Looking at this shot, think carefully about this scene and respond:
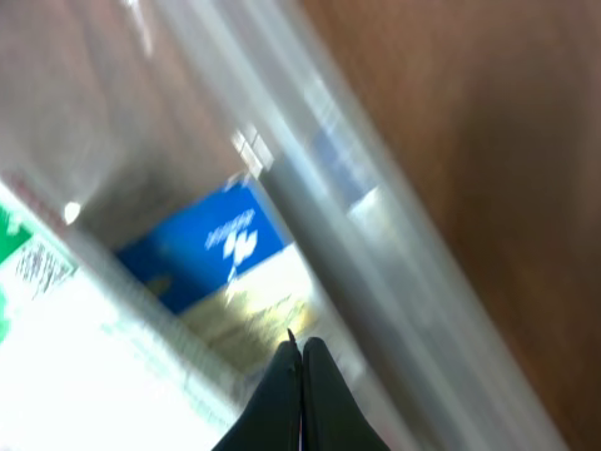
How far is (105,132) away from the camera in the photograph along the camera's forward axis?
159 millimetres

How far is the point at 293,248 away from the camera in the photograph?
0.459 ft

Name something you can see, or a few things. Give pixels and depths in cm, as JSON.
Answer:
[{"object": "blue box", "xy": [210, 244], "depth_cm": 13.8}]

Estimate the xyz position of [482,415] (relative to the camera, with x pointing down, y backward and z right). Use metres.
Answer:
(0.085, -0.180, 0.081)

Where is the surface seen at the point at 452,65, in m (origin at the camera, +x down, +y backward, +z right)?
(-0.070, -0.177, 0.067)

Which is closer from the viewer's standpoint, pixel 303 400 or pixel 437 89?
pixel 303 400

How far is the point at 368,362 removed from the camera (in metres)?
0.173

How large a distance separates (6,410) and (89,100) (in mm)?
111

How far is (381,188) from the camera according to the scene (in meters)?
0.173

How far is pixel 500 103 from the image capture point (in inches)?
7.08

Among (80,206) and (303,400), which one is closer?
(303,400)

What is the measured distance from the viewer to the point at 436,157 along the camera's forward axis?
17.6cm

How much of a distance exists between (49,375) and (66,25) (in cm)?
13.0

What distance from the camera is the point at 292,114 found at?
0.168m

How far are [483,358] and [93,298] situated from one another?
160mm

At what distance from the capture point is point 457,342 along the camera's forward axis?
0.178 metres

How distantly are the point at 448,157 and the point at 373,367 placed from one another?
0.097 m
